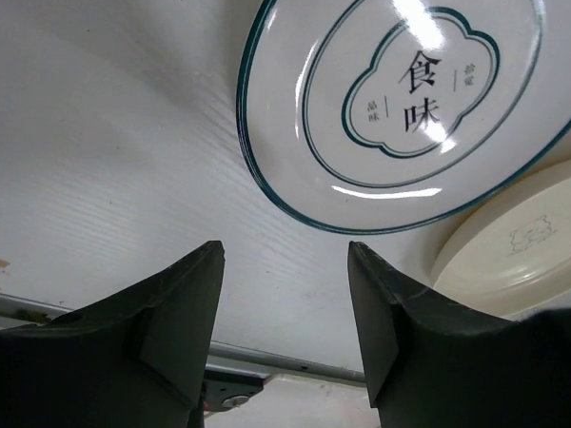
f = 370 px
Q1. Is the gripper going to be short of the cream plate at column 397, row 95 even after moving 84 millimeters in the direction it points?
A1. no

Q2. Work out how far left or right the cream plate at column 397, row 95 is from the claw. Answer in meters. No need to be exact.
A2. 0.05 meters to the right

